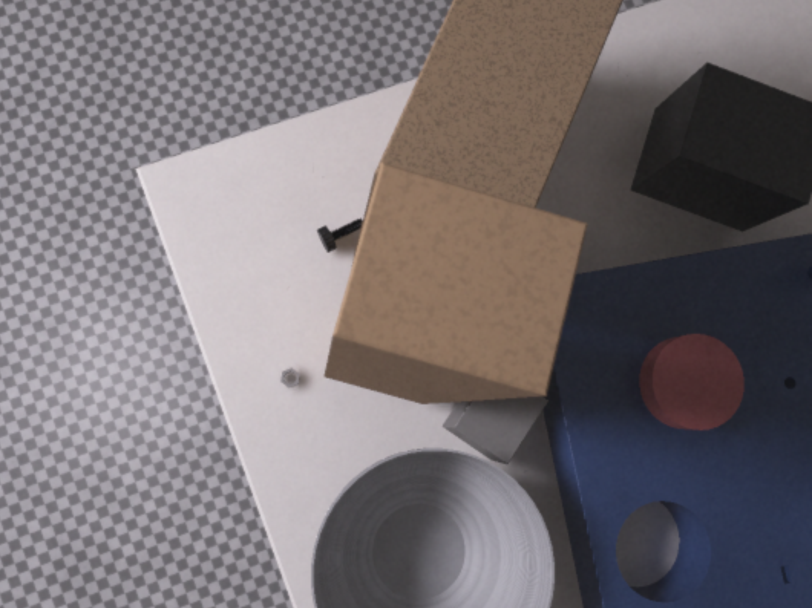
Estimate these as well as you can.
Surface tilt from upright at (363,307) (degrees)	90
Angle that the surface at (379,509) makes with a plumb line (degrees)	52
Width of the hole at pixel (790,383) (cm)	0.7
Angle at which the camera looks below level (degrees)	79
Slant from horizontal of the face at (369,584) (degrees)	37
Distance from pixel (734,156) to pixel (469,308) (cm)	25.9
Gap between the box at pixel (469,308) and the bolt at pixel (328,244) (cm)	2.6
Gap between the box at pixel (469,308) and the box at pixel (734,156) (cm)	13.9
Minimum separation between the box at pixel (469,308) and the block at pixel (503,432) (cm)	1.6
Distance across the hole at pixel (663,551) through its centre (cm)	5.2
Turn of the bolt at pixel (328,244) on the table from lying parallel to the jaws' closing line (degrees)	27
